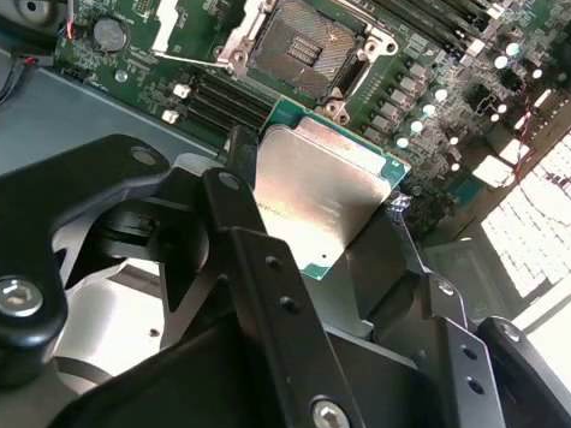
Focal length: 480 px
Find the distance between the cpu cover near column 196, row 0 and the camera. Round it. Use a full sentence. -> From the lens, the cpu cover near column 196, row 0 is about 29 centimeters away.
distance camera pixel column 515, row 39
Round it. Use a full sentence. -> In camera coordinates, pixel column 515, row 39 has a depth of 30 centimeters.
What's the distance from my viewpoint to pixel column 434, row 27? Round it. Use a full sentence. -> Pixel column 434, row 27 has a depth from the camera of 30 centimeters.
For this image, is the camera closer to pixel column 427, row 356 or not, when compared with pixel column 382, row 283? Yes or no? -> Yes
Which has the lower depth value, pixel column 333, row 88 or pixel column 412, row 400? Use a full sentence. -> From the camera's viewpoint, the closer of pixel column 333, row 88 and pixel column 412, row 400 is pixel column 412, row 400.
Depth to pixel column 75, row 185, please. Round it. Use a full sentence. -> The range from the camera to pixel column 75, row 185 is 9 centimeters.
